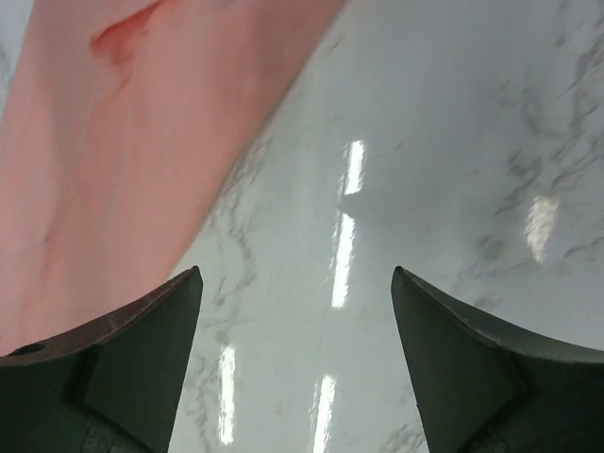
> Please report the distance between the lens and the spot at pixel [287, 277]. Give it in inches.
9.3
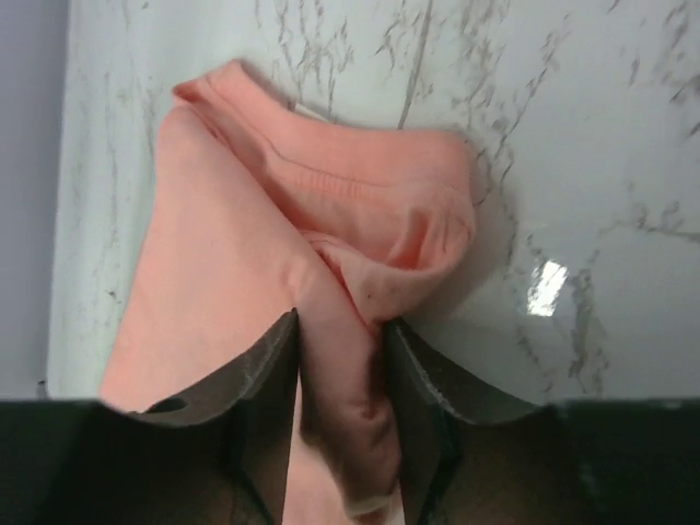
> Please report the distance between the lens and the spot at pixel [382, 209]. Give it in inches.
5.7
